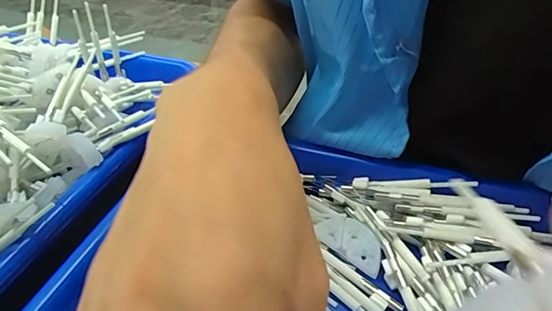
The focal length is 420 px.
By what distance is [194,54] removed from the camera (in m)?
2.001

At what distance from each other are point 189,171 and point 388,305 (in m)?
0.120

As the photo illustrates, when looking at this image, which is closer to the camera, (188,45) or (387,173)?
(387,173)

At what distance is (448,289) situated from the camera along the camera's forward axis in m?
0.196

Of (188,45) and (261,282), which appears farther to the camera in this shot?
(188,45)

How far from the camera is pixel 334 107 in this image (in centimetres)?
23.8

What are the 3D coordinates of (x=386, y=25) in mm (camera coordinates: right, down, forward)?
(51, -59, 201)

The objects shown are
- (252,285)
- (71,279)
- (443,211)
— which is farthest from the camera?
(443,211)

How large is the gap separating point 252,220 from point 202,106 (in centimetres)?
6.1

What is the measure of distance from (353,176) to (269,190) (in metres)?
0.120

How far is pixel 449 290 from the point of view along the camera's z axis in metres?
0.195

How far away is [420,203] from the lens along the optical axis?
22.7cm

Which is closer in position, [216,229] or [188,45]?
[216,229]

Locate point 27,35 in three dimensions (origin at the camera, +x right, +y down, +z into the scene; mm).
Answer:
(-182, -87, 310)

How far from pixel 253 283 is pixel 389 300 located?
4.53 inches

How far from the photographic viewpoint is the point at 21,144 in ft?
0.726

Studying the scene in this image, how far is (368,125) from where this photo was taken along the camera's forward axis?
24.0 cm

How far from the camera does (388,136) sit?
9.25 inches

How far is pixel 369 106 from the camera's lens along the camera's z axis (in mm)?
236

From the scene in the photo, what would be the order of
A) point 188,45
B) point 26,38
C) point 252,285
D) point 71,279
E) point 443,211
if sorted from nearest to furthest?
point 252,285 < point 71,279 < point 443,211 < point 26,38 < point 188,45

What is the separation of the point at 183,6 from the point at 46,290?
90.96 inches

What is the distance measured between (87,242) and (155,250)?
0.105m

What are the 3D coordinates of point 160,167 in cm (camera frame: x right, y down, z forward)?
(-3.9, 0.4, 14.3)
